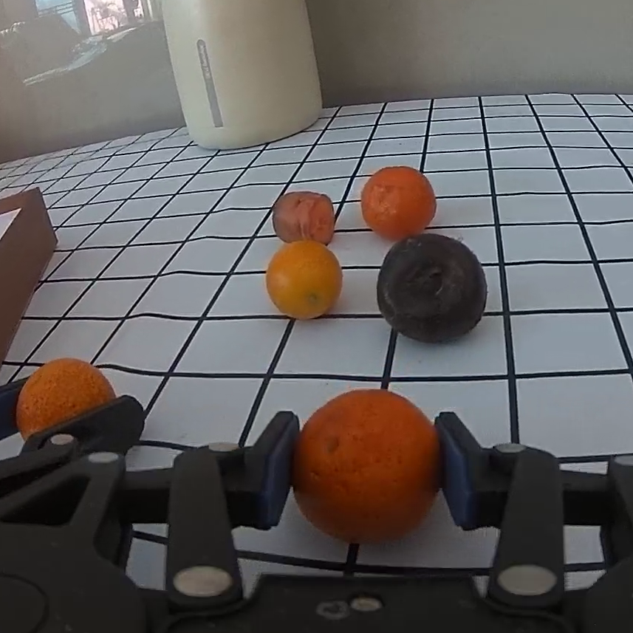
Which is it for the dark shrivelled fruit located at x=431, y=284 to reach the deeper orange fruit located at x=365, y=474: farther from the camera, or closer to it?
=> closer
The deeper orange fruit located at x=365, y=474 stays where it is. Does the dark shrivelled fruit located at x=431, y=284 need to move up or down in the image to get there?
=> down
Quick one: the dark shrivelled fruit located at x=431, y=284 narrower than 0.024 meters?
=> no
